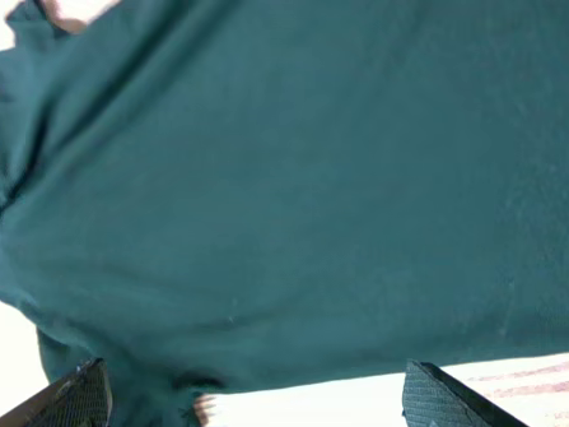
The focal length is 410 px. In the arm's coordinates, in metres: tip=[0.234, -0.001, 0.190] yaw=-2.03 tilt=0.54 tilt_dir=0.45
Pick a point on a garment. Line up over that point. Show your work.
Garment: pixel (311, 191)
Where the gripper would land: (397, 251)
Offset right in the image ≈ -0.062 m
Offset up in the image ≈ 0.039 m
Image right, in the arm's axes = (cos(yaw), sin(yaw)) = (cos(-2.03), sin(-2.03)) = (-0.443, -0.896)
Image up, in the arm's axes = (-sin(yaw), cos(yaw)) = (0.896, -0.443)
Move = offset right * image right + offset up * image up = -0.062 * (-0.443, -0.896) + 0.039 * (0.896, -0.443) = (0.062, 0.038) m
Target = tip + move = (0.234, -0.001) + (0.062, 0.038) = (0.296, 0.037) m
Length of the move = sqrt(0.062^2 + 0.038^2) = 0.073 m
Already lined up (within 0.02 m)? 0.073 >= 0.02, so no
